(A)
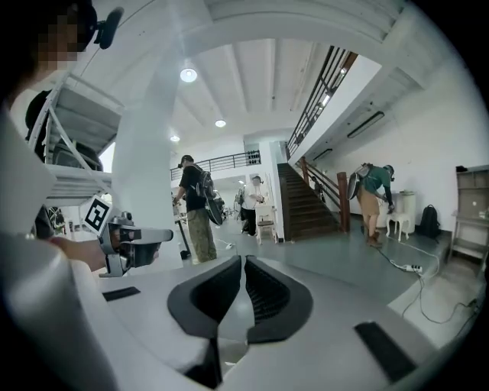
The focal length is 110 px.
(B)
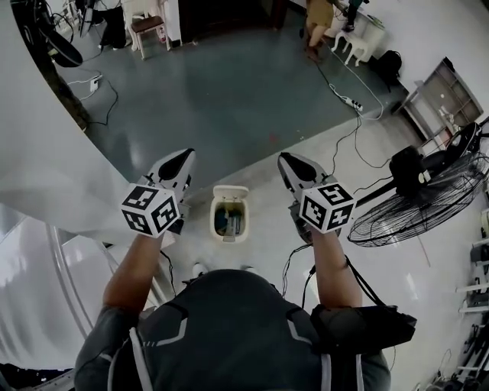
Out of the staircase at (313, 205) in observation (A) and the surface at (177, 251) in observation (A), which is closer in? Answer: the surface at (177, 251) in observation (A)
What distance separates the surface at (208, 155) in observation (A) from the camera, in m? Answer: 6.30 m
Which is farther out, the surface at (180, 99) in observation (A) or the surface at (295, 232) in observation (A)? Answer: the surface at (180, 99) in observation (A)
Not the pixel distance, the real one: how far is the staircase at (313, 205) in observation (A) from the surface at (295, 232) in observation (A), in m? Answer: 1.16 m
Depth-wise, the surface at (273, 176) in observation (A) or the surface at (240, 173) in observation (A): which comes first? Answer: the surface at (273, 176) in observation (A)
